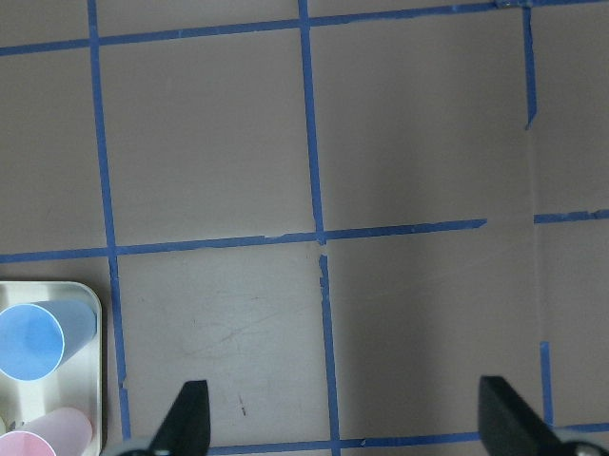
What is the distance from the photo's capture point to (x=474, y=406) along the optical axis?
49.9 cm

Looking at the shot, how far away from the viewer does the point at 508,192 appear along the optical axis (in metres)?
0.492

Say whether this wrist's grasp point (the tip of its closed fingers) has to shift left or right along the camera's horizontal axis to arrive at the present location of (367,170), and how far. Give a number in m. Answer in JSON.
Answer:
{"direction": "right", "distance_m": 0.056}

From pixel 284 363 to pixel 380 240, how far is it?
17.8 centimetres

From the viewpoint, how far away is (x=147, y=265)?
50.8 cm

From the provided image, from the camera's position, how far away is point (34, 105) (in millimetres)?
507

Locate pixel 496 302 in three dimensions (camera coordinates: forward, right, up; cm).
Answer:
(49.5, 21.2, -8.2)

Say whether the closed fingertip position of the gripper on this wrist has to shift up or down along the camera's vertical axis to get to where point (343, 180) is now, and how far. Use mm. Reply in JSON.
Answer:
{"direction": "up", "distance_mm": 114}

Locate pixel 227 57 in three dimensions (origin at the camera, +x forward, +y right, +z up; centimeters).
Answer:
(49.8, -9.0, 19.5)

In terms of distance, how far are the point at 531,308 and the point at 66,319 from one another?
49.7 cm

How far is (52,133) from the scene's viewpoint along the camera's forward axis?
1.665 feet

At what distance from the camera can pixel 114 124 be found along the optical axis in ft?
1.656

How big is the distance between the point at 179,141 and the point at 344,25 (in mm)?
227

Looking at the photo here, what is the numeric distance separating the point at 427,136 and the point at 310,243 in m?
0.178

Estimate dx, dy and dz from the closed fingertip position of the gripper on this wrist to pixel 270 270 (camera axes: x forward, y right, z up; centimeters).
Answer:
(34.3, -5.4, 1.1)

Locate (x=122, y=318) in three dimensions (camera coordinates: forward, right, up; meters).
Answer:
(0.511, -0.214, -0.103)

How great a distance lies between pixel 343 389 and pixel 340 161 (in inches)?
10.24

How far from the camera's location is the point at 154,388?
0.512m

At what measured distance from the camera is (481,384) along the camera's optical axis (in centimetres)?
14.5

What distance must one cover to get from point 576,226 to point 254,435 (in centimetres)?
43.4

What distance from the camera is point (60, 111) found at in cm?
50.6

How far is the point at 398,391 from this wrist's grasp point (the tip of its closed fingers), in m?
0.376
